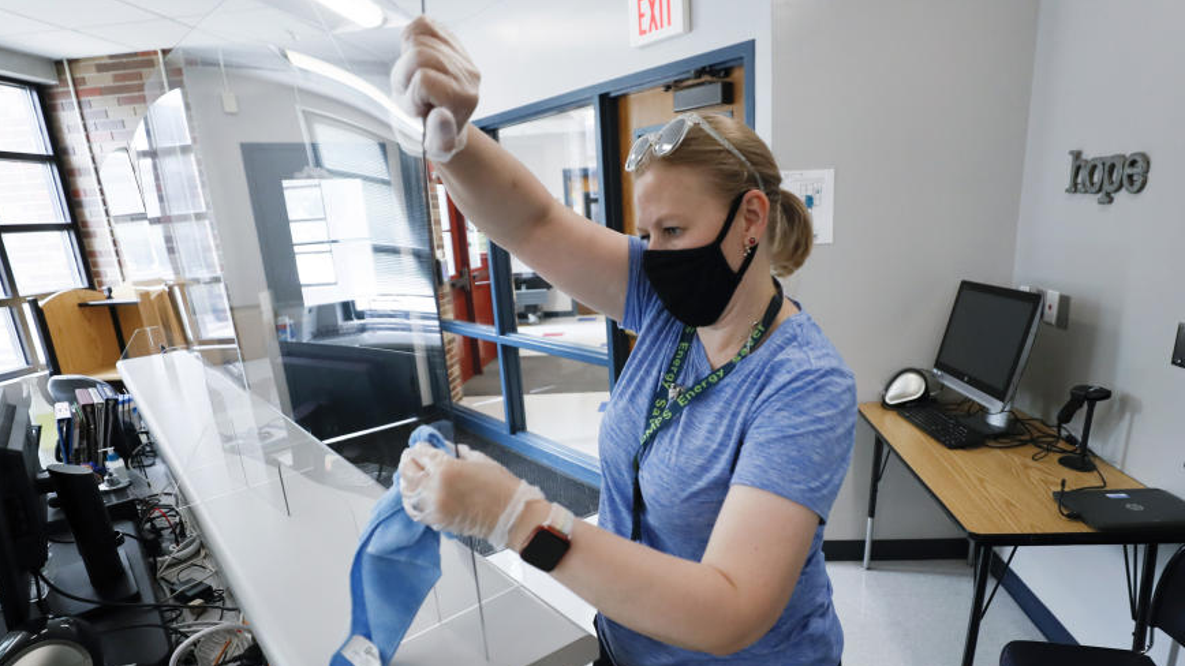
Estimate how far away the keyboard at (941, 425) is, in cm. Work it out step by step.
Opposite edges: (897, 410), (985, 439)
Physical span: about 32.0 cm
Apparent span = sqrt((985 - 897)^2 + (439 - 410)^2) = 93 px
Focal length: about 610 px
Depth = focal length * physical span / apparent span = 610 * 32.0 / 93 = 209.9 cm
